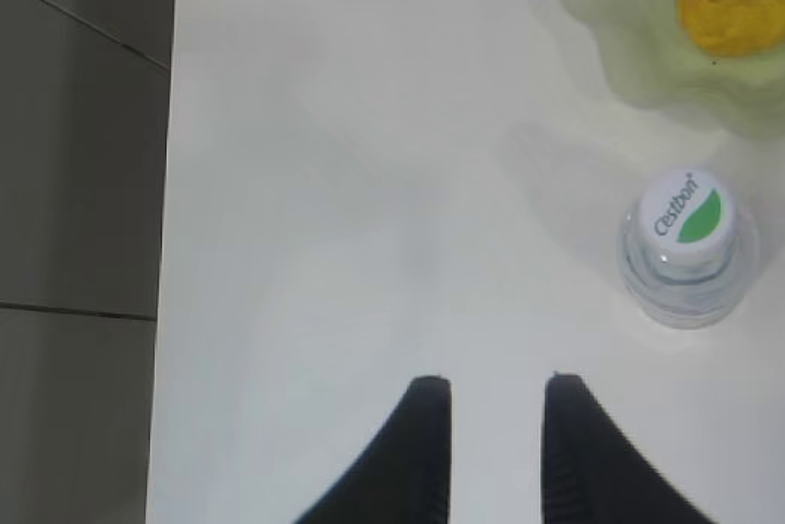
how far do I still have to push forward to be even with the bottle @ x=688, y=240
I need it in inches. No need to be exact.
approximately 5 in
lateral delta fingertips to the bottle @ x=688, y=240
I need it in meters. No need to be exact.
0.07 m to the right
